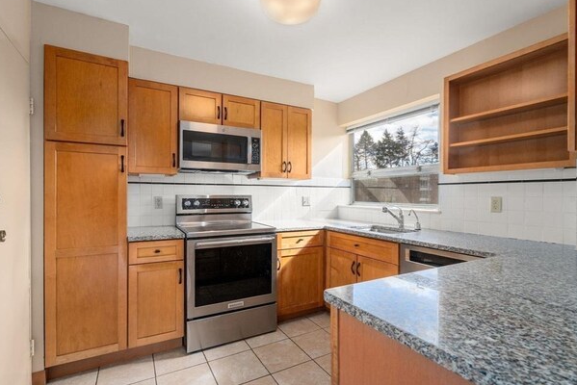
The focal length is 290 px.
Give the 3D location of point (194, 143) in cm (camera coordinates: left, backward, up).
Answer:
(79, -244, 41)

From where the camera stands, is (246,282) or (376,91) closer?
(246,282)

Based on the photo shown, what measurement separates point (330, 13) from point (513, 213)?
1.87 m

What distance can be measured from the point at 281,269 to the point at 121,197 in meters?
1.41

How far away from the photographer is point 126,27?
208cm

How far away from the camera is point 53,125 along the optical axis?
1817 millimetres

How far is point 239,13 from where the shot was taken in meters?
1.93

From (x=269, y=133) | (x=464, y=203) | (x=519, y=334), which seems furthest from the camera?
(x=269, y=133)

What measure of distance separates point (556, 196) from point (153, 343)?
2.90 m

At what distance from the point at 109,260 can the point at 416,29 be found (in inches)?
106

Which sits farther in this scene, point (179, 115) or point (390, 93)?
point (390, 93)

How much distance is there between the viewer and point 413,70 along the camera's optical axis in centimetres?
278

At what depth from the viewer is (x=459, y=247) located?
70.7 inches

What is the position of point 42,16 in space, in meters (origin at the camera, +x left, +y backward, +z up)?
(1.56, -1.83, 1.12)

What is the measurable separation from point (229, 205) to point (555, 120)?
2.51m

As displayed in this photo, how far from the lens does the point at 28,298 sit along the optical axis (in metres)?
1.71

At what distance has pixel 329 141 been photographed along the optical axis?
12.2 feet

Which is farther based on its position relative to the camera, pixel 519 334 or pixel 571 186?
pixel 571 186

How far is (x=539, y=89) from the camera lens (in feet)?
6.23

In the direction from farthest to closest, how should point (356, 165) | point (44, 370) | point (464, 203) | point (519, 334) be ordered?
point (356, 165) > point (464, 203) > point (44, 370) > point (519, 334)

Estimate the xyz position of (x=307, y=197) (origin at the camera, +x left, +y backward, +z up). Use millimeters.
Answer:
(-225, -3478, -62)

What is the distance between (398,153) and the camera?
318cm

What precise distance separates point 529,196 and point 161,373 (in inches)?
108
